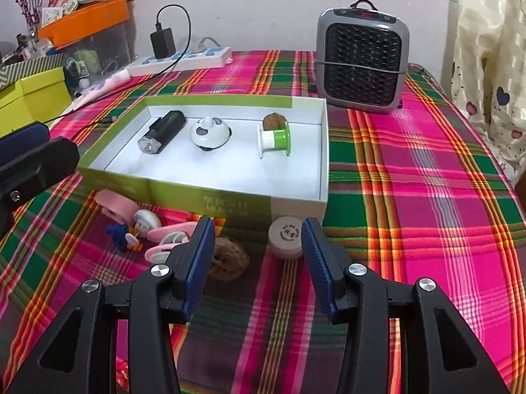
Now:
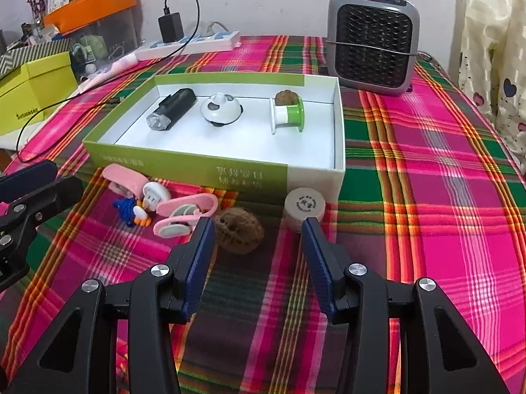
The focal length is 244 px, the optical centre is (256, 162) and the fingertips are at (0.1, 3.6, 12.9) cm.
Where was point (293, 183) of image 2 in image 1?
[277, 213]
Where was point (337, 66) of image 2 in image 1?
[325, 86]
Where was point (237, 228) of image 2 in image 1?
[222, 257]
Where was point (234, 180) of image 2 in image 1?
[221, 209]
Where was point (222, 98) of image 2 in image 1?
[210, 122]
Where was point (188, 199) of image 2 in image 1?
[177, 227]
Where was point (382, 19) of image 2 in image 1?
[371, 38]
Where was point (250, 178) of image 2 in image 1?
[236, 207]
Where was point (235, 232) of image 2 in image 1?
[220, 262]
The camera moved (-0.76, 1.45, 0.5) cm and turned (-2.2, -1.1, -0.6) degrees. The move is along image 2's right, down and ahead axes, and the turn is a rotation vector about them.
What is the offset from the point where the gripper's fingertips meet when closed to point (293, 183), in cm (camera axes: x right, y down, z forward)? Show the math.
Same point in image 1: (277, 213)
Lens distortion: small
Without the rotation = (277, 213) rotated by (2.2, 1.1, 0.6) degrees = (281, 204)
Shift in y = 204 - 183 = 21 px
Pixels from centre = 204 - 162 = 42 px
Depth = (focal length * move down - pixels from centre * move ahead) / shift = (244 * 1.45 - 42 * 0.5) / 21 = (353.8 - 21) / 21 = 332.8 / 21 = 15.8 cm
Right of the camera = (x - centre x) * depth / focal length = (293 - 256) * 15.8 / 244 = 2.4 cm
Down from the camera = (y - centre y) * depth / focal length = (183 - 162) * 15.8 / 244 = 1.4 cm
From the fingertips = (right, down, depth) - fingertips = (2.4, 1.4, 15.8) - (0.1, 3.6, 12.9) = (2.3, -2.2, 2.9) cm
If I closed now, would that point be between the fingertips? no
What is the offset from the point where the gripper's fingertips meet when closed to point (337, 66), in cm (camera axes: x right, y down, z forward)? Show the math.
Same point in image 1: (325, 86)
Lens distortion: too large to triangulate
Depth: about 27.7 cm
Right of the camera: about 10.2 cm
Down from the camera: about -12.0 cm
From the fingertips = (right, down, depth) - fingertips = (10.2, -12.0, 27.7) - (0.1, 3.6, 12.9) = (10.1, -15.6, 14.8) cm
If I closed now, would that point be between the fingertips? no
